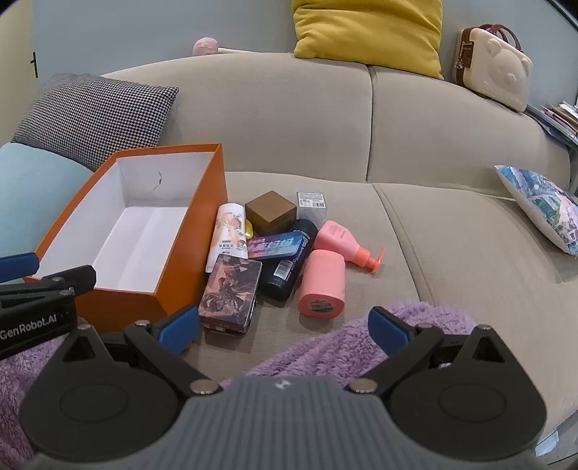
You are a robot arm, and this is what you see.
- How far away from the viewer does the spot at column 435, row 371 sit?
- 6 centimetres
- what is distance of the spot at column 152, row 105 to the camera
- 52 centimetres
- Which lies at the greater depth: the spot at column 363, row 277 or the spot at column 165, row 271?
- the spot at column 363, row 277
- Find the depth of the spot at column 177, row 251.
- 28 centimetres
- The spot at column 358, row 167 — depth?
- 68 centimetres
